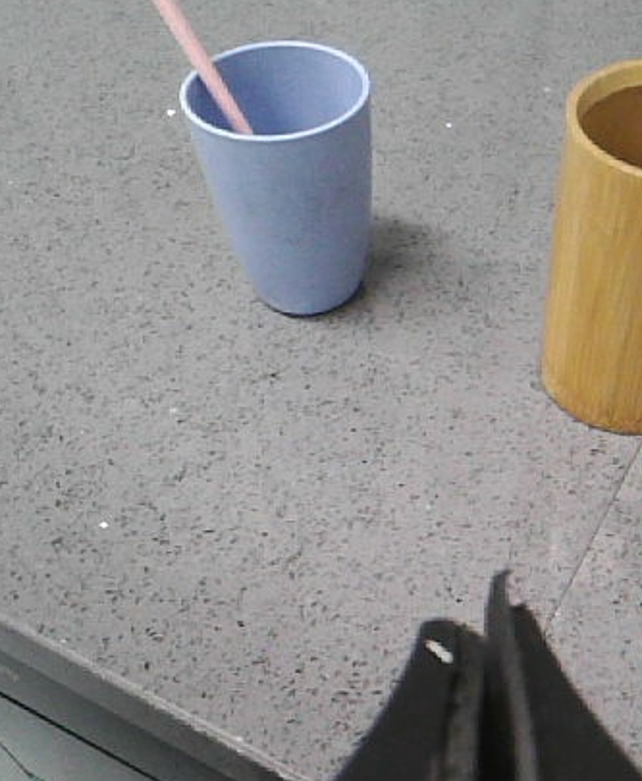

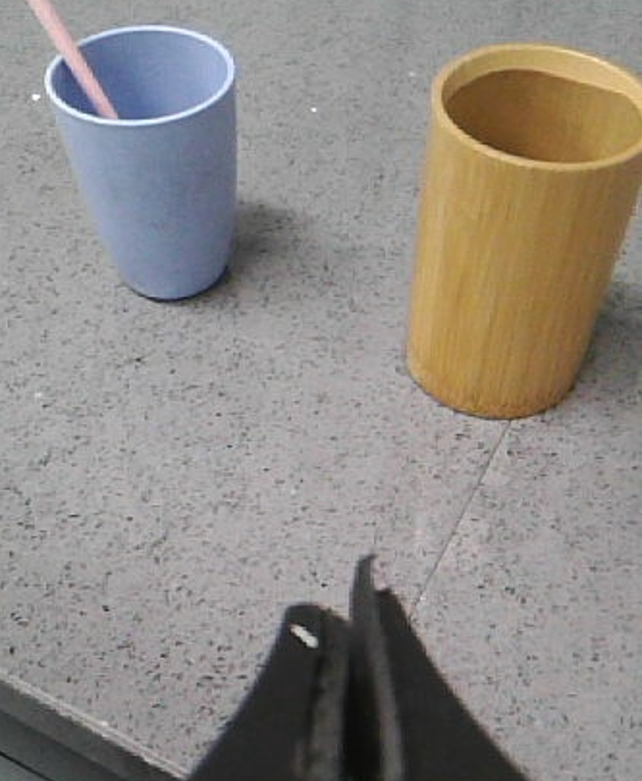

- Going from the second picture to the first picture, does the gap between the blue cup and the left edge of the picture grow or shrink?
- grow
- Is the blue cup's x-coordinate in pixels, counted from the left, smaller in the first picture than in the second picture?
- no
